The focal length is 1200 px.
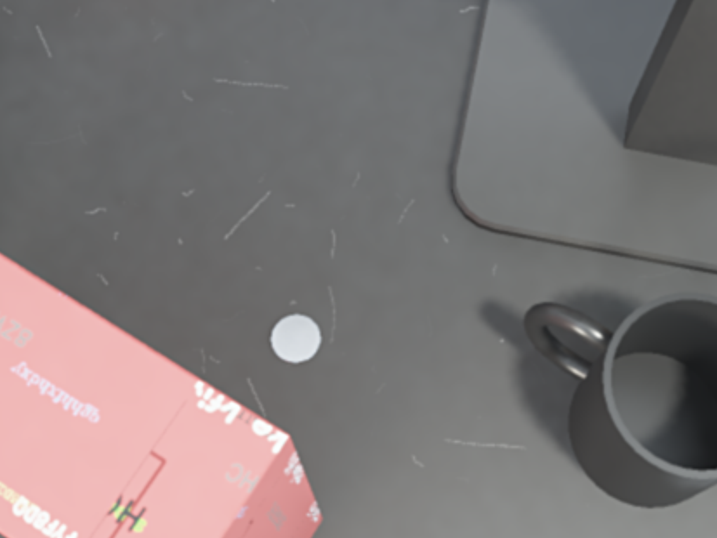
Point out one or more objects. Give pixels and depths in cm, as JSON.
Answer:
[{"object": "coin", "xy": [296, 339], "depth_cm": 57.3}, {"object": "mug", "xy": [667, 394], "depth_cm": 55.9}]

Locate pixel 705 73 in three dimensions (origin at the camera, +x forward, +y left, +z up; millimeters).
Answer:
(505, -150, 85)

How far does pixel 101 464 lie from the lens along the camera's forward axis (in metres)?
0.344

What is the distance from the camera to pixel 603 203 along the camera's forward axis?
1.912 feet

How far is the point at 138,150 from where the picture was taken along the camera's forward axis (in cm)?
60.6

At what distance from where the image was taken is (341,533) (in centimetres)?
54.7

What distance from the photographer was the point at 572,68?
0.606 metres

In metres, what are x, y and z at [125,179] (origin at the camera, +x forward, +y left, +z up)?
(0.602, 0.114, 0.045)

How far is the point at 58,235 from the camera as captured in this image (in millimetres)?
593

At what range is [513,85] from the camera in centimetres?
60.3

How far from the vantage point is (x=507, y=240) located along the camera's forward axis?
58.8 centimetres
